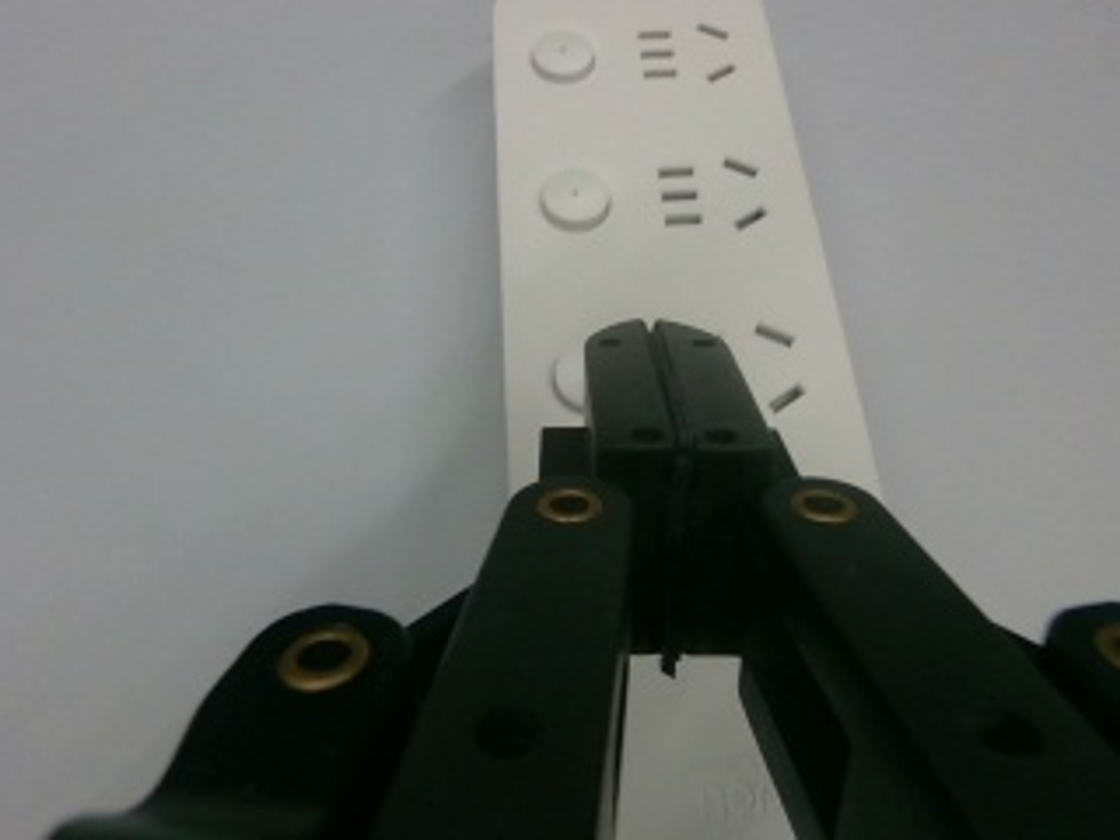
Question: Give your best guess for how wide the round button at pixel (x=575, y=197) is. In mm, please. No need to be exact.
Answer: 14 millimeters or so.

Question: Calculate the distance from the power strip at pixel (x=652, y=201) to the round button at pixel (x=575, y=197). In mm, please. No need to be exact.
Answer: That's roughly 17 millimeters.

